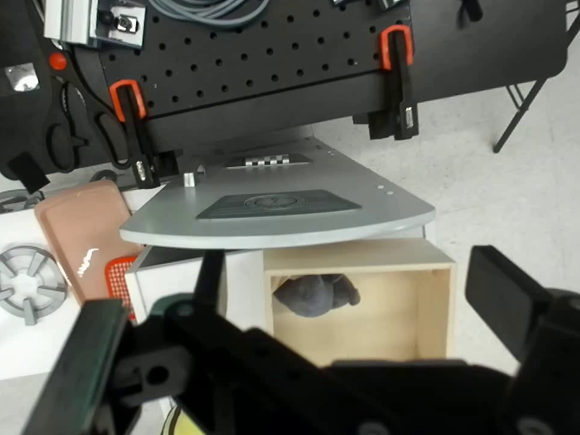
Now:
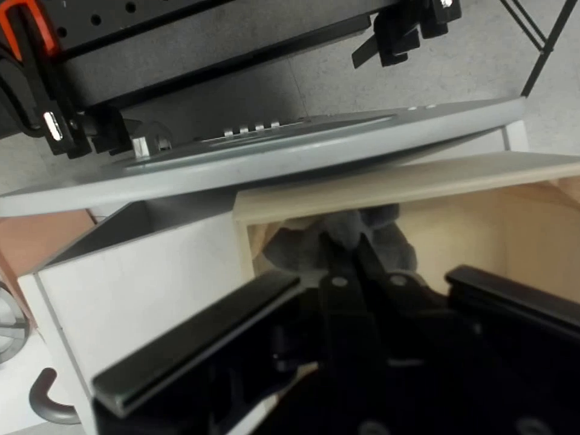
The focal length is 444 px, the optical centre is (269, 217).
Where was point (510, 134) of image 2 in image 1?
[426, 229]
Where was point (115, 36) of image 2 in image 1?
[186, 108]
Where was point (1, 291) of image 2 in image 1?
[49, 260]
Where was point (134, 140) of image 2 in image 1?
[184, 174]
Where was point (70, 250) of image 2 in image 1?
[151, 259]
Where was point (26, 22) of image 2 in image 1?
[130, 99]
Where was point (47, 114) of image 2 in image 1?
[138, 162]
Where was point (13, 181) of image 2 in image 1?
hidden
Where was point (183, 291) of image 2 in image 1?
hidden
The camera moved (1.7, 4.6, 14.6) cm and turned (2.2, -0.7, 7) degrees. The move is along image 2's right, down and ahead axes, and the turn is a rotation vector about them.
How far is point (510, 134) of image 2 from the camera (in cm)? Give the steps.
Same point in image 1: (426, 229)
Lens distortion: small
Without the rotation = (426, 229) rotated by (-2.2, 0.7, -7) degrees = (434, 226)
Parallax in y = 226 − 134 = 92 px
Pixels from centre = 226 − 217 = 9 px
Depth = (focal length × move down − pixels from centre × move ahead) ÷ parallax = (444 × 4.6 − 9 × 14.6) ÷ 92 = (2042.4 − 131.4) ÷ 92 = 1911 ÷ 92 = 20.8 cm
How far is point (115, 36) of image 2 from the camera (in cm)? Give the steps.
Same point in image 1: (186, 108)
Lens distortion: small
Without the rotation = (186, 108) rotated by (-2.2, 0.7, -7) degrees = (181, 137)
Parallax in y = 137 − 36 = 101 px
Pixels from centre = 137 − 217 = -80 px
Depth = (focal length × move down − pixels from centre × move ahead) ÷ parallax = (444 × 4.6 − (-80) × 14.6) ÷ 101 = (2042.4 − (-1168)) ÷ 101 = 3210.4 ÷ 101 = 31.8 cm
